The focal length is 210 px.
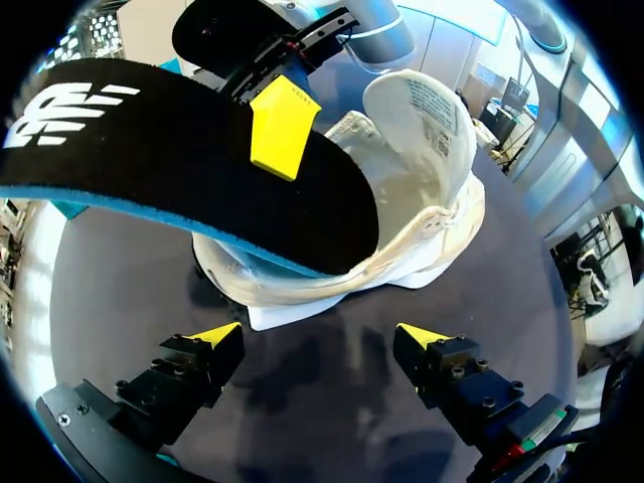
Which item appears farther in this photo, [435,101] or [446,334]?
[446,334]

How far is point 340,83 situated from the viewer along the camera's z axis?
0.418m

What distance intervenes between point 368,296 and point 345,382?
81 millimetres

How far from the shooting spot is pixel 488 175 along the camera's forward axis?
292 mm

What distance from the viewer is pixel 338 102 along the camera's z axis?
35.6 centimetres

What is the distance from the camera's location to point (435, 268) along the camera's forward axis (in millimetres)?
171

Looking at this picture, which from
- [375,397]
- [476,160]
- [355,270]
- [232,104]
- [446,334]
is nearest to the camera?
[232,104]

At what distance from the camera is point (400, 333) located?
0.101m

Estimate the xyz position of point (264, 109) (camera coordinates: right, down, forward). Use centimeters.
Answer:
(-2.2, -5.3, 6.8)

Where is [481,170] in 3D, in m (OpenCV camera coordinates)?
(0.302, -0.142, 0.295)

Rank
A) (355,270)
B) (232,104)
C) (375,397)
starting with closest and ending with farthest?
(232,104) → (355,270) → (375,397)

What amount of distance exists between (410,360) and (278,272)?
0.265ft

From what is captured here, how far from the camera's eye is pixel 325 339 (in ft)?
0.551

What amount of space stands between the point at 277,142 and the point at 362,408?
0.196 m

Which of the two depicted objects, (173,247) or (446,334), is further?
(173,247)

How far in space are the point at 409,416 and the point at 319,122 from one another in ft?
1.350

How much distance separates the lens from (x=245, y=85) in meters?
0.102

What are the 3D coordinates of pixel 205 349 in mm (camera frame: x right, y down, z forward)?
(-45, 41, 68)

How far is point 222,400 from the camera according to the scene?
13.5 centimetres

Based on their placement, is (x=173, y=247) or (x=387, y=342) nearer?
(x=387, y=342)

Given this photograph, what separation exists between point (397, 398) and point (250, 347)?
138 mm

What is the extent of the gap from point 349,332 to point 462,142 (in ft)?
0.529

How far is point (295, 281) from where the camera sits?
10.7 centimetres
